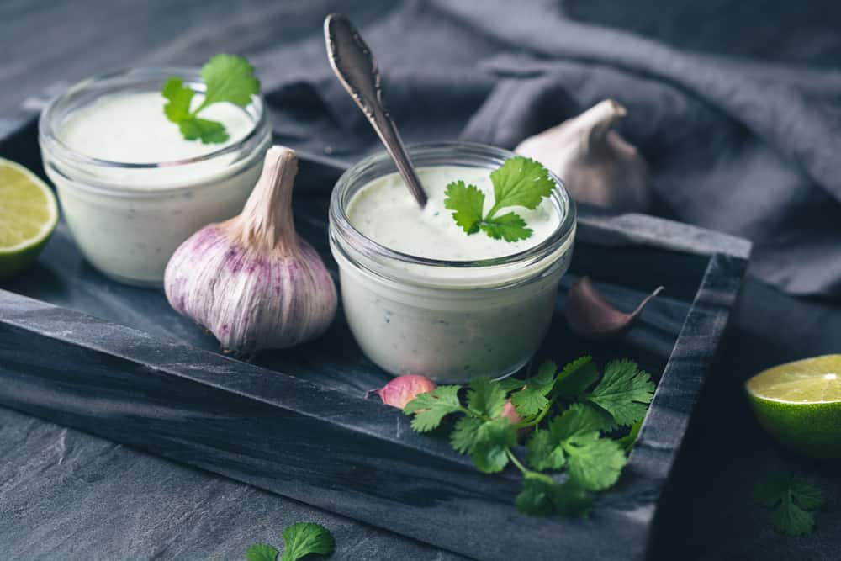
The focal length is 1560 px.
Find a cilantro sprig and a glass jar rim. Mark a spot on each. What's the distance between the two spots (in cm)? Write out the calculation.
Cilantro sprig: pixel (552, 426), depth ~ 47.8 cm
Glass jar rim: pixel (431, 262), depth ~ 50.5 cm
Difference across the image ~ 6.3 cm
Depth difference = 50.5 - 47.8 = 2.7 cm
Total distance = sqrt(difference across the image**2 + depth difference**2) = sqrt(6.3**2 + 2.7**2) = 6.9 cm
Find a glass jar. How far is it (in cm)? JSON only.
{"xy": [446, 292], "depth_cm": 51.2}
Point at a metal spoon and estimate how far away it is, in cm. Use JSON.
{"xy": [367, 91], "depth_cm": 56.3}
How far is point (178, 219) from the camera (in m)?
0.58
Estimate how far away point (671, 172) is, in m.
0.70
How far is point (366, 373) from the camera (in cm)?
55.9
